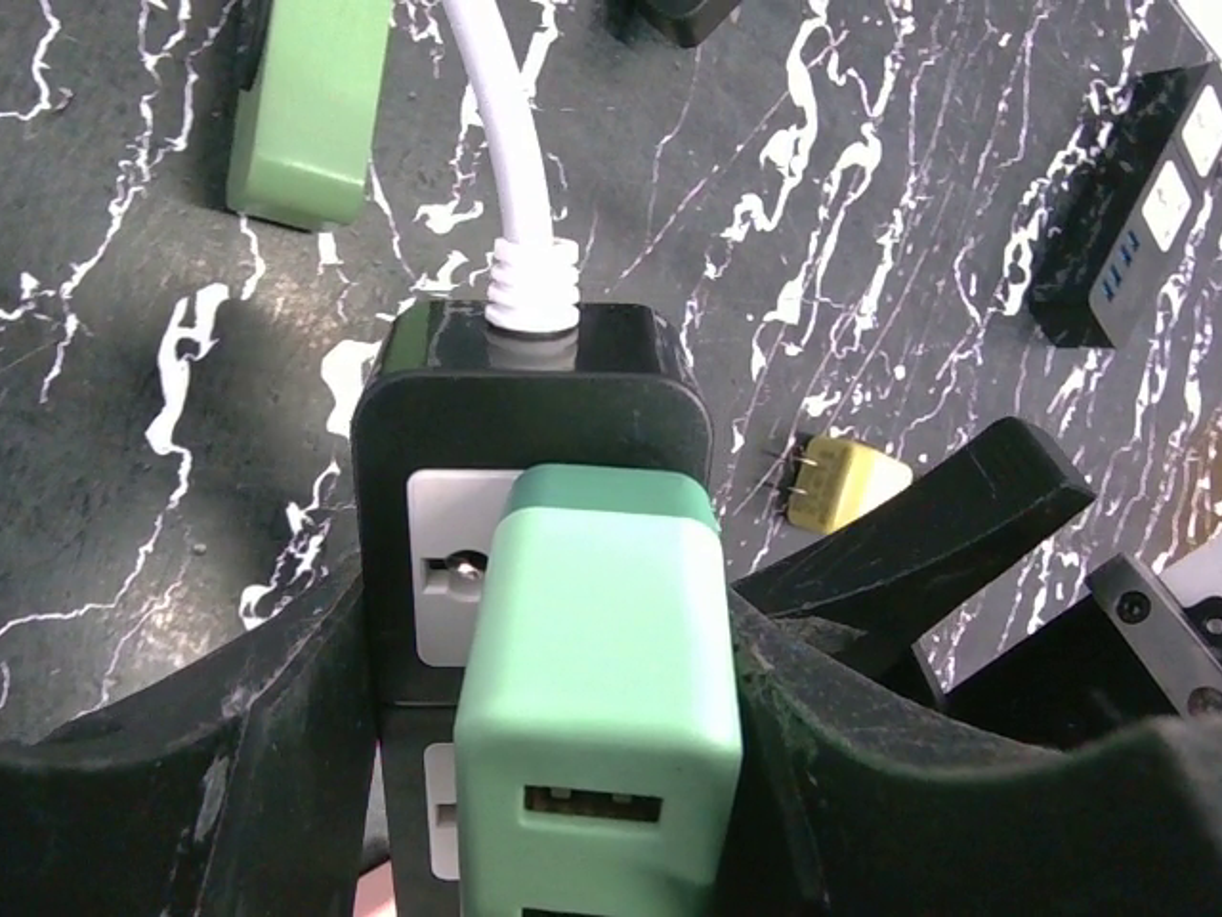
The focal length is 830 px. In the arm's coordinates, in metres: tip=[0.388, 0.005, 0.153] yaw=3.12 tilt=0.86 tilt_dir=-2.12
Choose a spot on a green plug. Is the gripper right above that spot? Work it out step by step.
Green plug: at (600, 740)
Going straight down, the gripper lands at: (321, 461)
Error right in the image: about -0.026 m, after correcting for the viewing angle (in raw pixels, the point is right of the landing spot)
Error up in the image: about 0.000 m
Image right, in the arm's axes = (cos(yaw), sin(yaw)) = (cos(3.12), sin(3.12)) = (-1.000, 0.022)
Image up, in the arm's axes = (-sin(yaw), cos(yaw)) = (-0.022, -1.000)
Move = error right * image right + error up * image up = -0.026 * (-1.000, 0.022) + 0.000 * (-0.022, -1.000) = (0.026, -0.001) m
Goal = tip + move = (0.388, 0.005) + (0.026, -0.001) = (0.414, 0.004) m
Distance to move = sqrt(0.026^2 + (-0.001)^2) = 0.026 m
Lined up (within 0.02 m)? 0.026 >= 0.02, so no
